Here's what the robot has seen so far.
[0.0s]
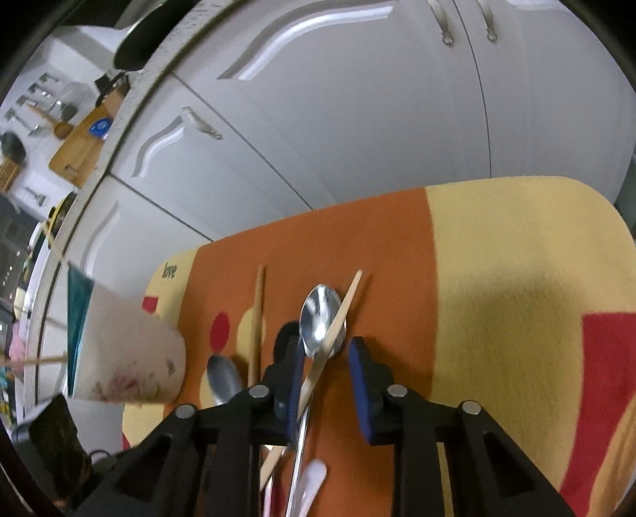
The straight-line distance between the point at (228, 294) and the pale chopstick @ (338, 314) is 12 centimetres.
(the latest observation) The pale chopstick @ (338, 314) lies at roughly 13 centimetres from the camera.
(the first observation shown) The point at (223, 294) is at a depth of 21 centimetres.
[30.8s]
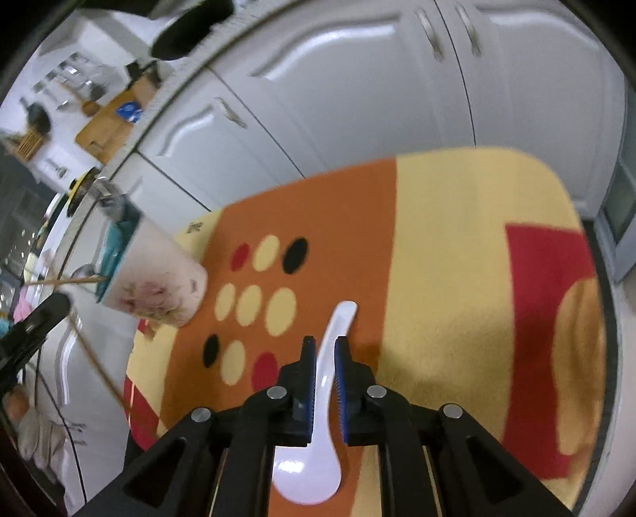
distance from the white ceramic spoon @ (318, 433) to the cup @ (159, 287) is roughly 21 centimetres
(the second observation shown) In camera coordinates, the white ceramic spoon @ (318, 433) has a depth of 13 centimetres.
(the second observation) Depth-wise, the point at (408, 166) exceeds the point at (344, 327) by 4 centimetres.
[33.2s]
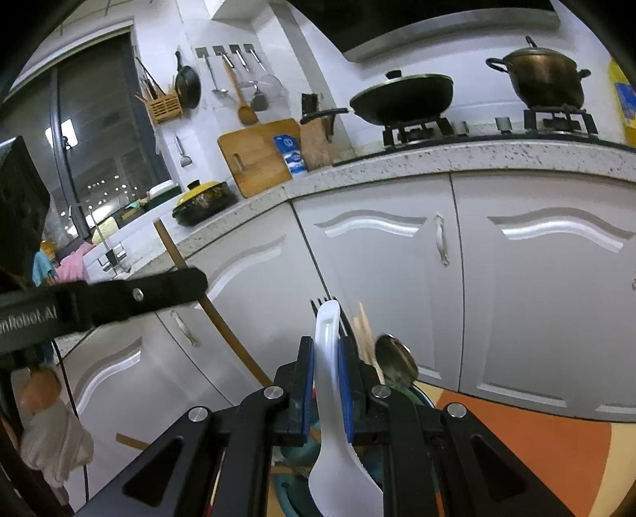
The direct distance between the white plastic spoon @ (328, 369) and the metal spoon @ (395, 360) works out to 4 centimetres.
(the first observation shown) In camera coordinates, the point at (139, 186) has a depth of 56 centimetres.
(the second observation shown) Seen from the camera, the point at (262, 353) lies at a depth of 19 centimetres.
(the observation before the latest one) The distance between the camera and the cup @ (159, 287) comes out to 22 centimetres.
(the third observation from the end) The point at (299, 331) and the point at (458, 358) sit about 10 centimetres from each other.
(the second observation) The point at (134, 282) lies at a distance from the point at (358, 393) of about 23 centimetres.
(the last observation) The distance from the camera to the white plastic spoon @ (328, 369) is 11 centimetres.
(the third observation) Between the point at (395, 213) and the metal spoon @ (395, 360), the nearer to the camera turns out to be the metal spoon @ (395, 360).
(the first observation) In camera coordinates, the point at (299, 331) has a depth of 15 centimetres.
